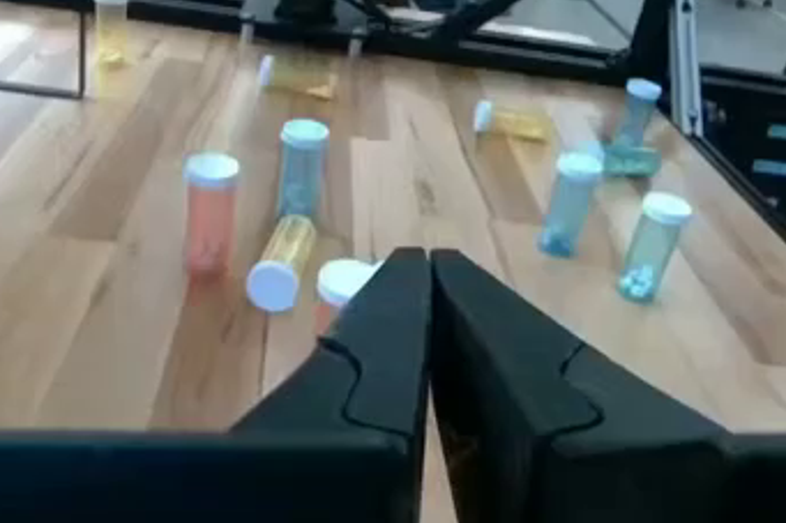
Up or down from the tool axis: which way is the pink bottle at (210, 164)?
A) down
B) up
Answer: A
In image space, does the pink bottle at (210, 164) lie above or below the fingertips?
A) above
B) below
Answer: A
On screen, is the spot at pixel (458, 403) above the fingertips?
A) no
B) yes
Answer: A
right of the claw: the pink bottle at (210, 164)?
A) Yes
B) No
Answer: B
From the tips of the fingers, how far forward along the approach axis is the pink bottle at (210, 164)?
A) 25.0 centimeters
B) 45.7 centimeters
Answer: A
